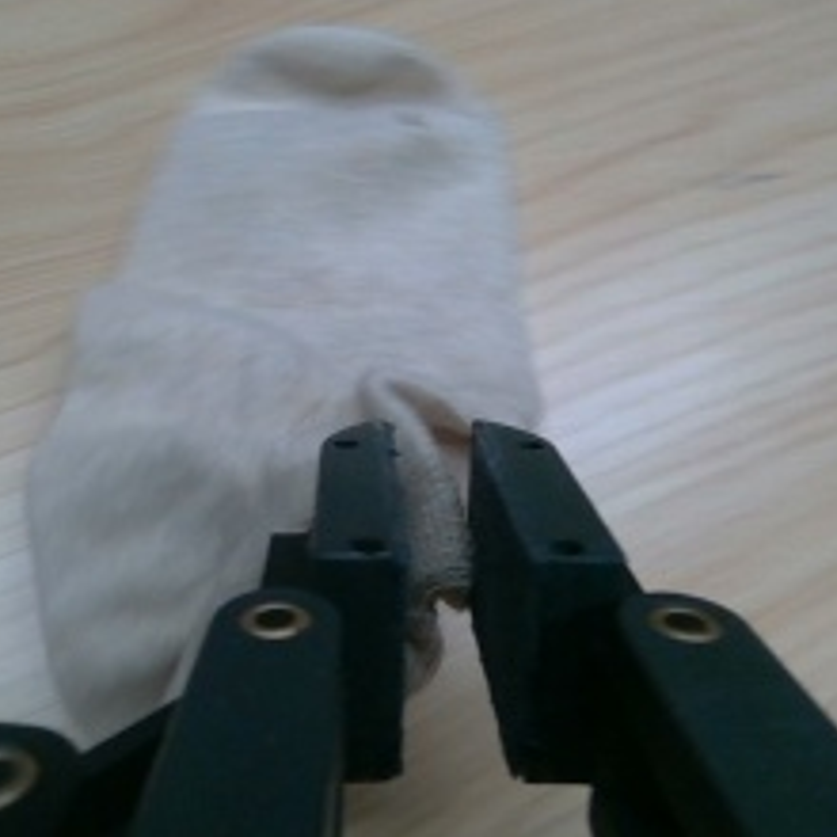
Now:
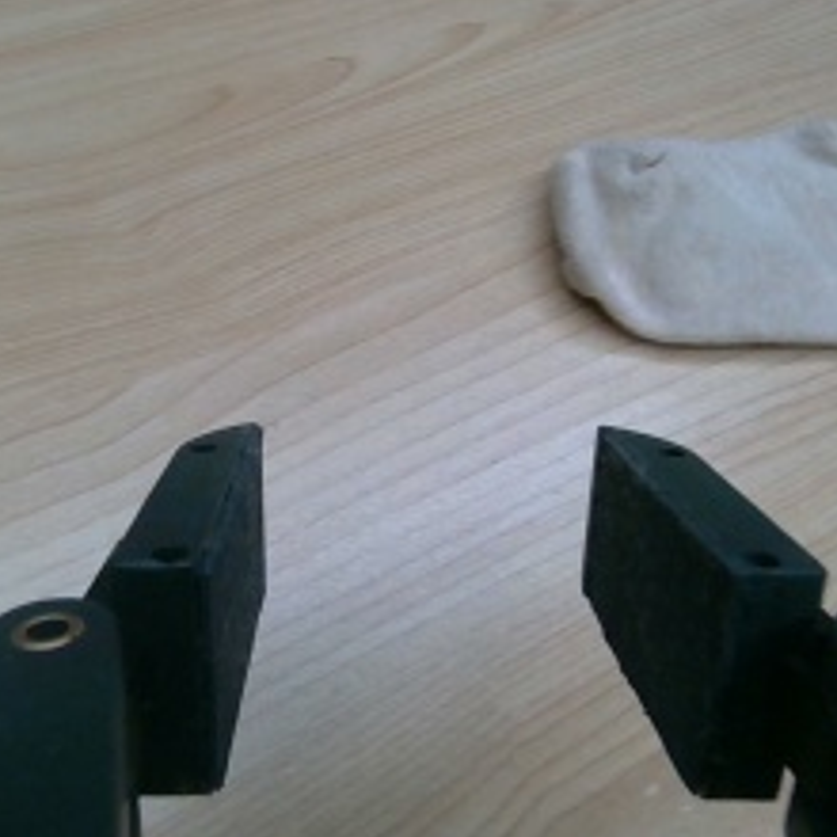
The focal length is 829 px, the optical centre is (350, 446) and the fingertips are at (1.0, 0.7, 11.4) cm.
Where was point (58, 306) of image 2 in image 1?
[7, 231]
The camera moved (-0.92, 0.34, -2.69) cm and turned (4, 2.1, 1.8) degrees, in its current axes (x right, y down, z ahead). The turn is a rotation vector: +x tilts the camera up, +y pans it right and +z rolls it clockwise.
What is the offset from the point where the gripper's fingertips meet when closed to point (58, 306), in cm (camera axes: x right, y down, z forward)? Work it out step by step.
In image 1: (7, 231)
Lens distortion: small
Corrected for the turn = (7, 231) rotated by (-4, -2.1, -1.8) degrees = (-29, 300)
Disparity in x = -29 − 58 = -87 px
Pixels from centre = -29 − 350 = -379 px
Depth = (focal length × move right − pixels from centre × move ahead) ÷ disparity = (829 × (-0.92) − (-379) × (-2.69)) ÷ (-87) = (-762.68 − 1019.51) ÷ (-87) = -1782.19 ÷ (-87) = 20.5 cm
Right of the camera = (x − centre x) × depth ÷ focal length = (58 − 350) × 20.5 ÷ 829 = -7.2 cm
Down from the camera = (y − centre y) × depth ÷ focal length = (306 − 446) × 20.5 ÷ 829 = -3.5 cm
From the fingertips = (right, down, depth) − fingertips = (-7.2, -3.5, 20.5) − (1.0, 0.7, 11.4) = (-8.2, -4.2, 9.1) cm
Between the fingers? no
